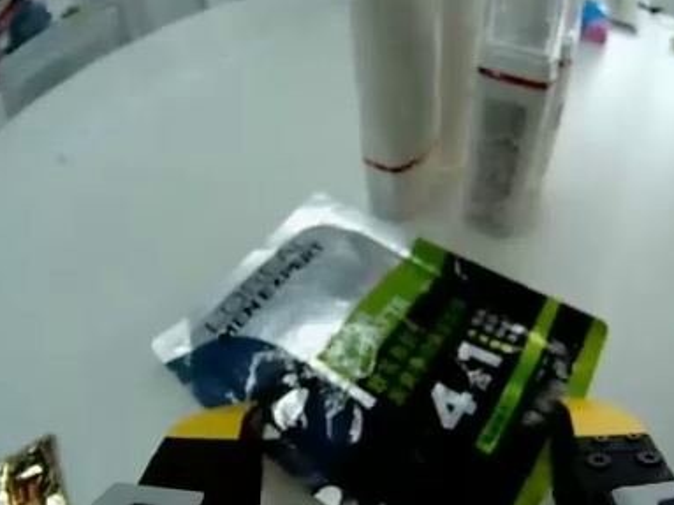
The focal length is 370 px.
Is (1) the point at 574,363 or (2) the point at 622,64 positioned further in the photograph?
(2) the point at 622,64

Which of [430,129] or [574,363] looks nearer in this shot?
[574,363]

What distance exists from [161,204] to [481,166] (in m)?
0.195

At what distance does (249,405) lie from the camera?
115mm

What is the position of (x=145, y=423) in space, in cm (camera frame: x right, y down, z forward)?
(-8.4, 7.1, 13.1)

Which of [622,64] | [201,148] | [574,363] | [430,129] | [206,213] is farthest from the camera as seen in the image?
[622,64]

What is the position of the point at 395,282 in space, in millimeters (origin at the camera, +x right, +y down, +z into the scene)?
(25, 13, 157)

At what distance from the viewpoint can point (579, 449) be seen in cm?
6.7

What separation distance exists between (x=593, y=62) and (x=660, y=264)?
13.48 inches

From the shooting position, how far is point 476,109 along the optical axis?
13.0cm

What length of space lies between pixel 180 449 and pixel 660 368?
18.1cm

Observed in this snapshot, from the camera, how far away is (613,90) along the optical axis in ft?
0.917

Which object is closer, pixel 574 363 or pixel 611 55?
pixel 574 363

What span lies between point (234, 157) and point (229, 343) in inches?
5.79

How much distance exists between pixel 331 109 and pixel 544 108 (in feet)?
0.620

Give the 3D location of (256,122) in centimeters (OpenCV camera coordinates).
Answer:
(-6.7, -10.2, 28.1)

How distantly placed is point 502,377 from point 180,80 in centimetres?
45.6

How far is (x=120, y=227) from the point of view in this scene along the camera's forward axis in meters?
0.218

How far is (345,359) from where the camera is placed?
0.449ft

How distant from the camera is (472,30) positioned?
14.1 centimetres

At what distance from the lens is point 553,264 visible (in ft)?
0.509

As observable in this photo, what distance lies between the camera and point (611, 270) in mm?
147

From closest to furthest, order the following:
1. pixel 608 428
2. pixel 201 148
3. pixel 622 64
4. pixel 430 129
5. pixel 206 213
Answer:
1. pixel 608 428
2. pixel 430 129
3. pixel 206 213
4. pixel 201 148
5. pixel 622 64
